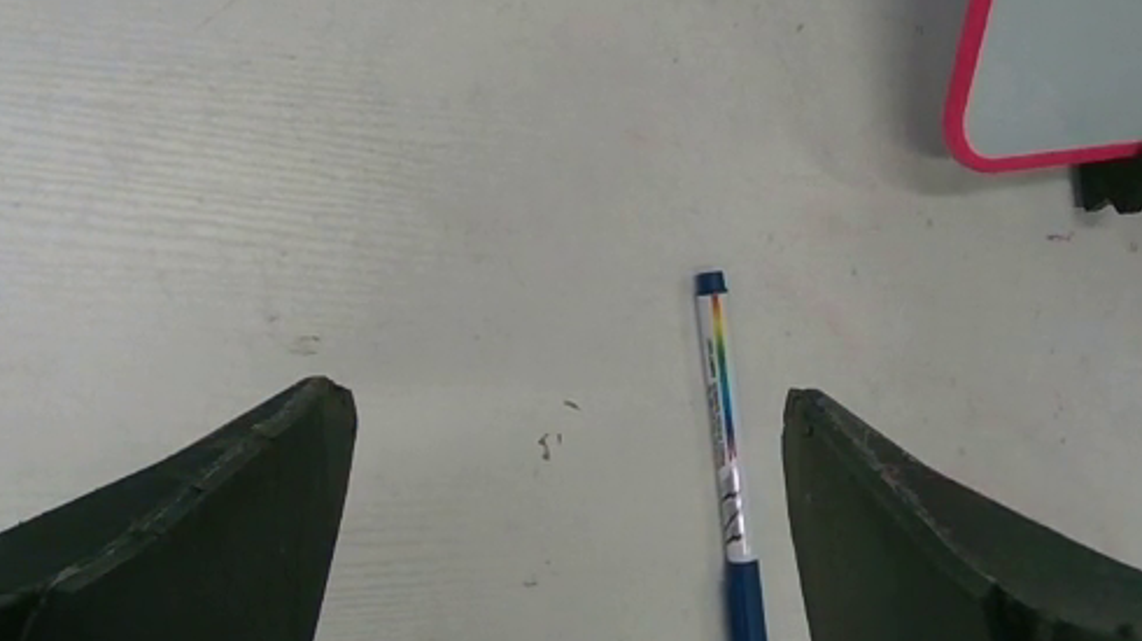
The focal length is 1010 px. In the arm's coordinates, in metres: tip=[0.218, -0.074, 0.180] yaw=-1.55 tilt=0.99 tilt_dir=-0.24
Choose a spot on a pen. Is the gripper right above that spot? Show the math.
Pen: at (728, 467)
Where the gripper would land: (376, 375)
Offset right in the picture ≈ 0.120 m
Offset up in the picture ≈ -0.033 m
Picture right, in the arm's axes = (cos(yaw), sin(yaw)) = (cos(-1.55), sin(-1.55)) = (0.021, -1.000)
Picture up, in the arm's axes = (-sin(yaw), cos(yaw)) = (1.000, 0.021)
Move = offset right × picture right + offset up × picture up = 0.120 × (0.021, -1.000) + (-0.033) × (1.000, 0.021) = (-0.030, -0.121) m
Target = tip + move = (0.218, -0.074) + (-0.030, -0.121) = (0.188, -0.195) m
Distance to move = √((-0.030)² + (-0.121)²) = 0.125 m
Lined up (within 0.02 m)? 0.125 ≥ 0.02, so no
